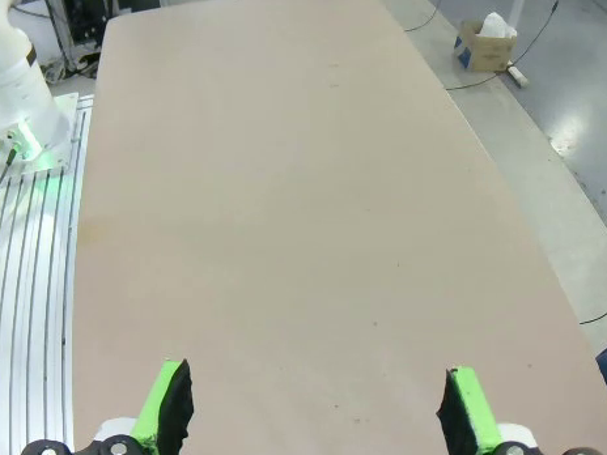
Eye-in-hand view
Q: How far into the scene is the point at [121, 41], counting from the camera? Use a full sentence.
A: From the viewpoint of this photo, the point at [121, 41] is 85.7 cm away.
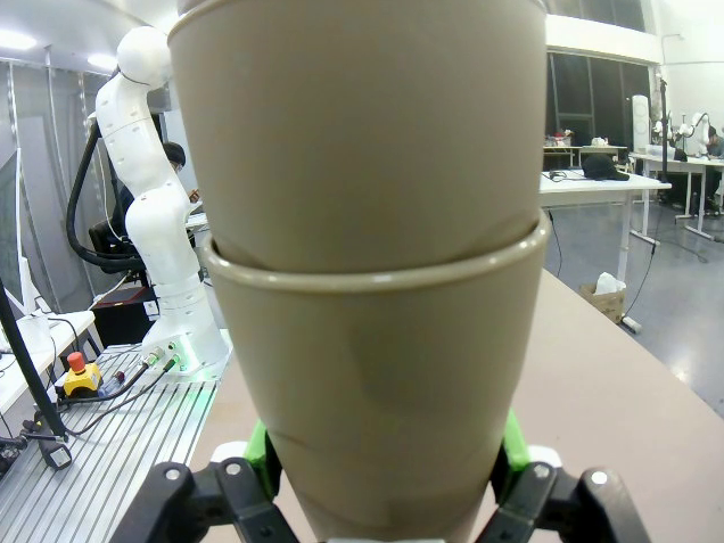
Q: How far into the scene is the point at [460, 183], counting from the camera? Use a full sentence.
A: From the viewpoint of this photo, the point at [460, 183] is 6.4 cm away.
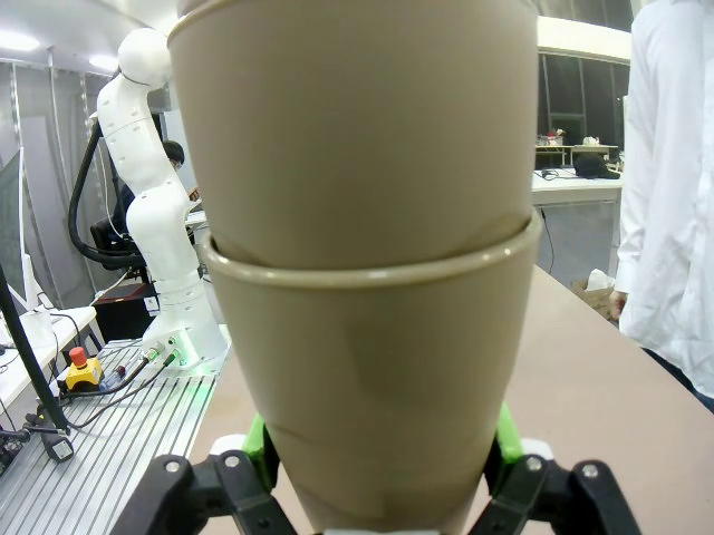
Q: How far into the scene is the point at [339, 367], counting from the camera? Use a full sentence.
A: From the viewpoint of this photo, the point at [339, 367] is 7.0 cm away.
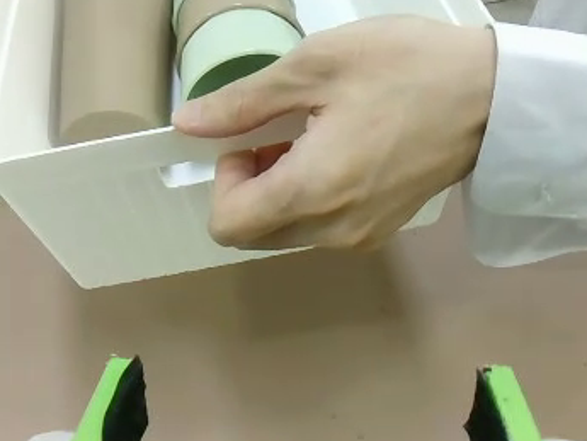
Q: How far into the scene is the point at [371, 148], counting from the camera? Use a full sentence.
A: From the viewpoint of this photo, the point at [371, 148] is 23.9 cm away.
